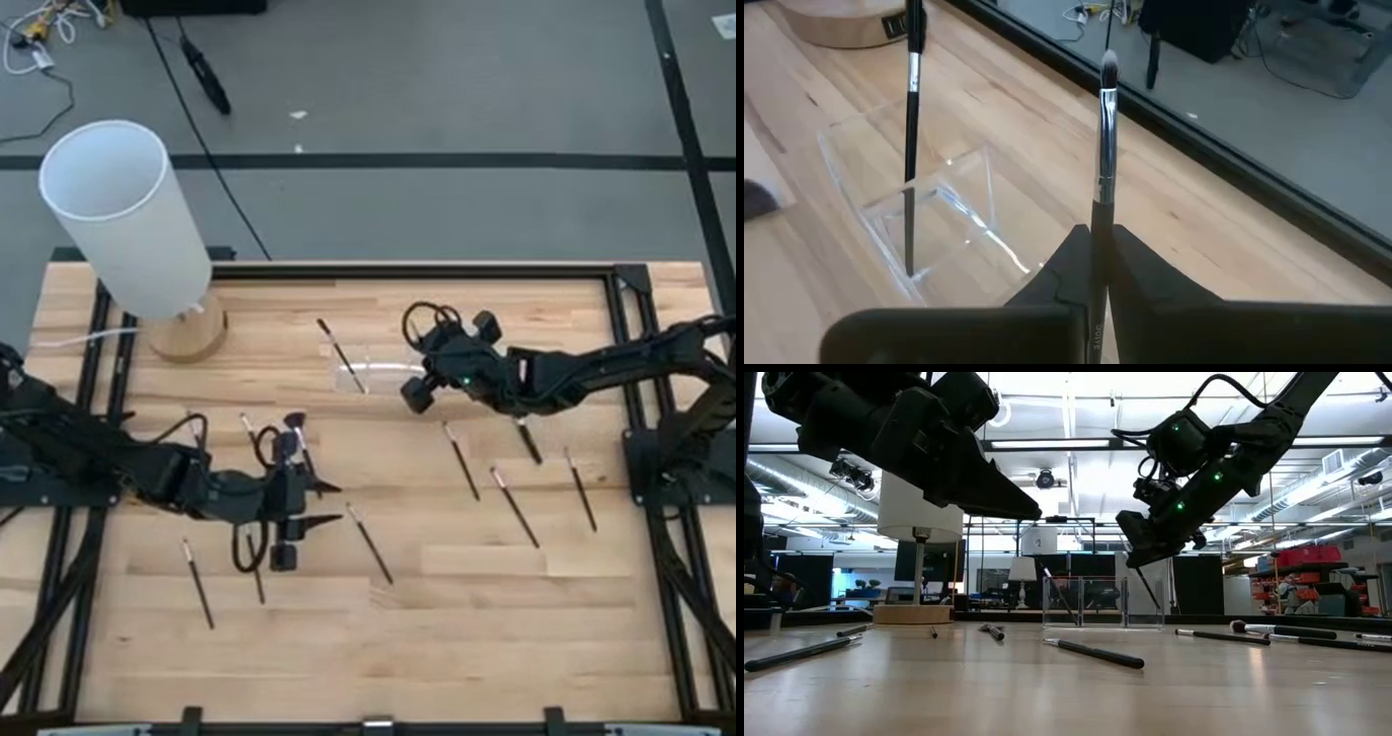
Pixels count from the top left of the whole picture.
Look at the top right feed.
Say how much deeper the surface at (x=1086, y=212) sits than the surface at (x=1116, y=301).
157mm.
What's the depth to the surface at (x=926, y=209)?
227mm.
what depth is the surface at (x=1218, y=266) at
225mm.
